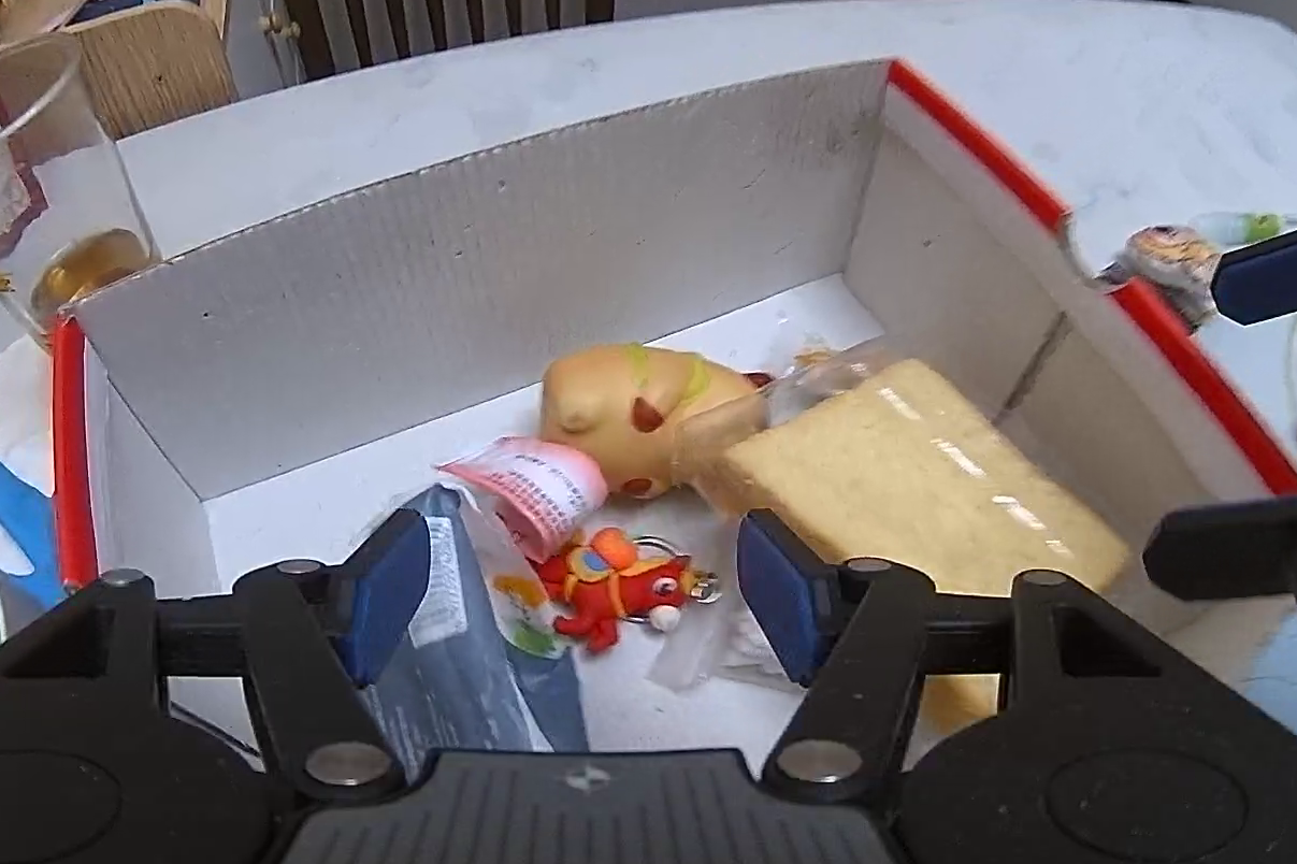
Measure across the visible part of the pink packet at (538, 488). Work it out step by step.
True span ≈ 3.7 cm
Endpoints: (491, 444), (580, 527)
Apparent span = √((580 − 491)² + (527 − 444)²) = 122 px
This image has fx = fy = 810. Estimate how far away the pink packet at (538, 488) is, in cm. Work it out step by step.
Distance from the camera = focal length × true span ÷ apparent span = 810 × 3.7 ÷ 122 = 24.6 cm
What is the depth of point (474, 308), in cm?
25.9
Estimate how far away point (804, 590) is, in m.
0.106
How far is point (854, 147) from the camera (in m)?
0.277
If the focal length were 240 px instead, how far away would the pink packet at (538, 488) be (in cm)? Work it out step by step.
Distance from the camera = focal length × true span ÷ apparent span = 240 × 3.7 ÷ 122 = 7.3 cm
